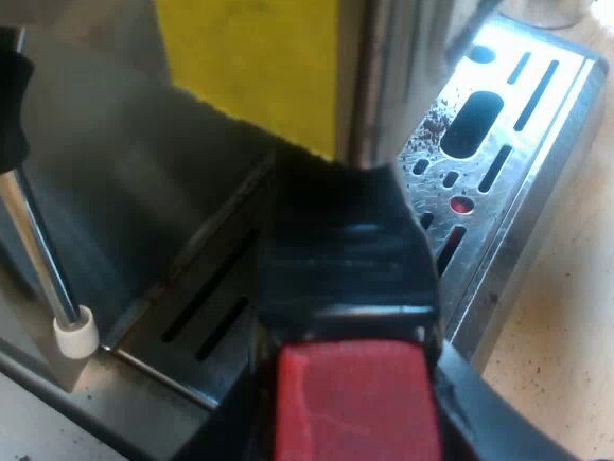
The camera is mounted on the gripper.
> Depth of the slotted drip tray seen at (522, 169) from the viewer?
31.4 cm
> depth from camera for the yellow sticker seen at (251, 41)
7.2 cm
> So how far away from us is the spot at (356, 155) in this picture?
7.7 cm
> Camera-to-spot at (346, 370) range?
8.9 cm
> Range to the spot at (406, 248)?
9.9 cm
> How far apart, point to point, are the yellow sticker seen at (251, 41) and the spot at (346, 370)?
4.5 cm
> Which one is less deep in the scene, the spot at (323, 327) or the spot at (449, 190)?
the spot at (323, 327)
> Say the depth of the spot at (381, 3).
6.3 cm
